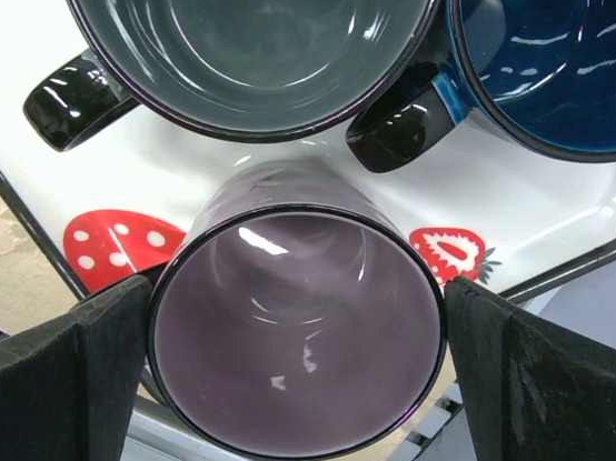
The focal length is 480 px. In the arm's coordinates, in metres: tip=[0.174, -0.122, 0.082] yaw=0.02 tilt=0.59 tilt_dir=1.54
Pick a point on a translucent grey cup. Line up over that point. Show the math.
Translucent grey cup: pixel (296, 350)
Where the gripper would land: (294, 234)
Error right in the picture ≈ -0.001 m
Error up in the picture ≈ -0.033 m
Picture right, in the arm's axes = (cos(yaw), sin(yaw)) = (cos(0.02), sin(0.02)) = (1.000, 0.020)
Picture up, in the arm's axes = (-sin(yaw), cos(yaw)) = (-0.020, 1.000)
Move = error right × picture right + error up × picture up = -0.001 × (1.000, 0.020) + (-0.033) × (-0.020, 1.000) = (0.000, -0.033) m
New position = tip + move = (0.174, -0.122) + (0.000, -0.033) = (0.174, -0.155) m
Distance to move = √(0.000² + (-0.033)²) = 0.033 m
Lined up before the move (within 0.02 m)? 0.033 ≥ 0.02, so no
